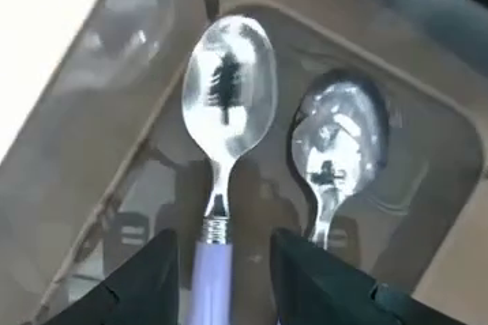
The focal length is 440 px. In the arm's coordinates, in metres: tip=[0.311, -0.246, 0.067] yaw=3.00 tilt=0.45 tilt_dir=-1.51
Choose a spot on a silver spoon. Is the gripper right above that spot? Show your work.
Silver spoon: at (229, 84)
Going straight down, the gripper lands at: (231, 233)
Offset right in the picture: about 0.000 m
Offset up in the picture: about 0.052 m
Picture right, in the arm's axes = (cos(yaw), sin(yaw)) = (cos(3.00), sin(3.00)) = (-0.990, 0.141)
Picture up, in the arm's axes = (-sin(yaw), cos(yaw)) = (-0.141, -0.990)
Move = offset right * picture right + offset up * picture up = 0.000 * (-0.990, 0.141) + 0.052 * (-0.141, -0.990) = (-0.007, -0.051) m
Target = tip + move = (0.311, -0.246) + (-0.007, -0.051) = (0.304, -0.297) m
Distance to move = sqrt((-0.007)^2 + (-0.051)^2) = 0.051 m
Lined up (within 0.02 m)? 0.051 >= 0.02, so no
